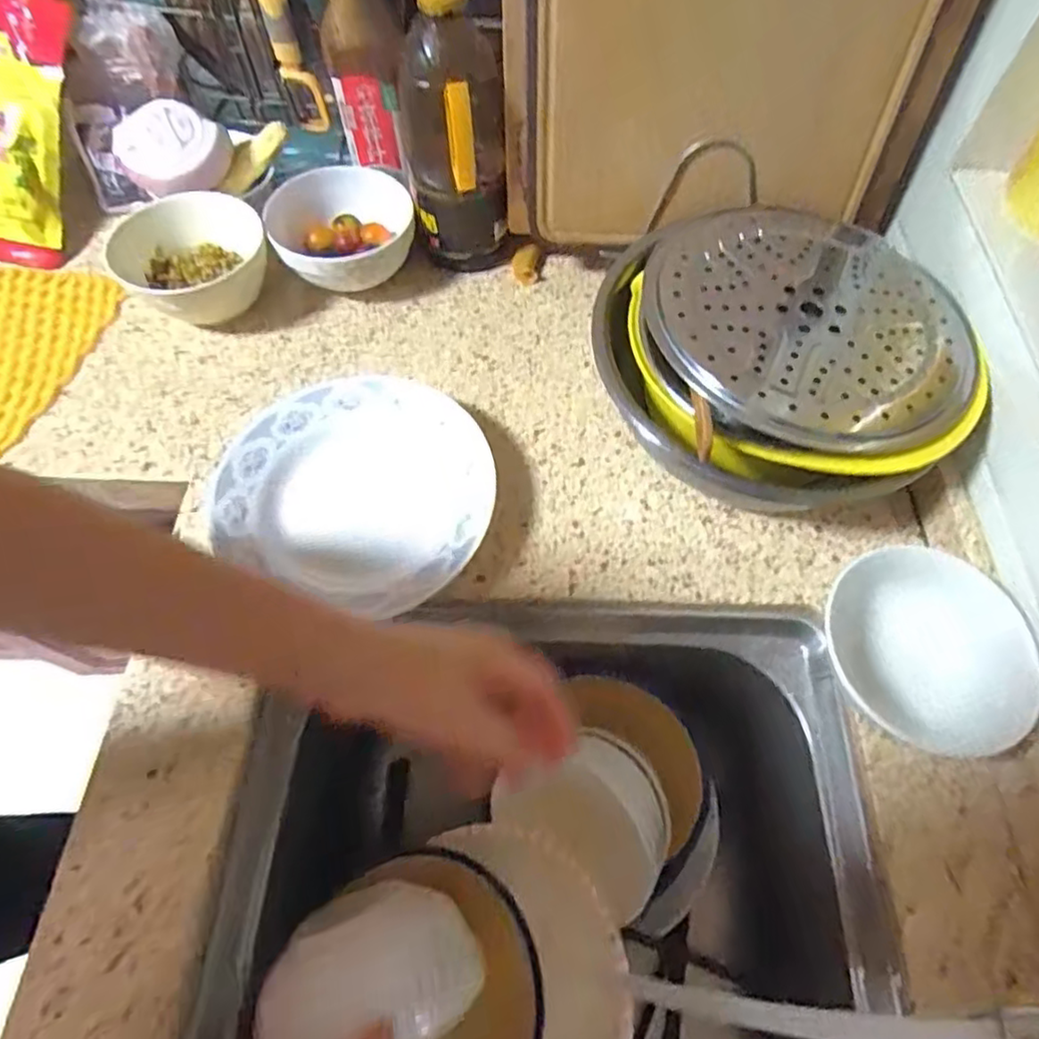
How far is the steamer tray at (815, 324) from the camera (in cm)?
51.2
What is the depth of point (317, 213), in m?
0.594
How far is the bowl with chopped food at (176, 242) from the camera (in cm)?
60.9
